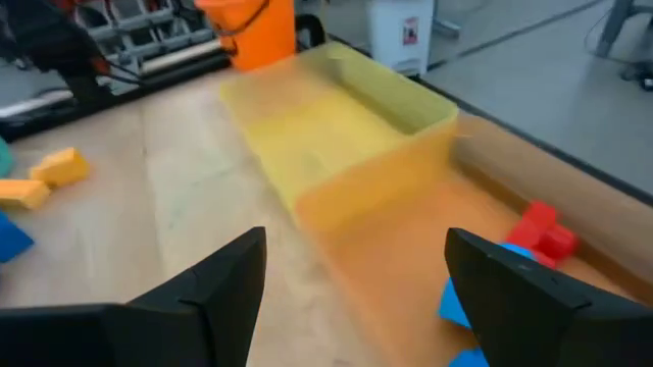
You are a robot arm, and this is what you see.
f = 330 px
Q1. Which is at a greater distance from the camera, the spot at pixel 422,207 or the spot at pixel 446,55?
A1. I'd go with the spot at pixel 446,55.

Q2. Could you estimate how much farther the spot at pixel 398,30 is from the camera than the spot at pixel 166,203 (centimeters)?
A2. 156 centimetres, approximately.

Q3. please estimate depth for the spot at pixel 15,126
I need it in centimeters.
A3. 52 centimetres.

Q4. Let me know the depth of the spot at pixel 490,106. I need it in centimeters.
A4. 179 centimetres, roughly.

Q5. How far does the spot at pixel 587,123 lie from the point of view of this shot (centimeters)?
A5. I'd say 157 centimetres.

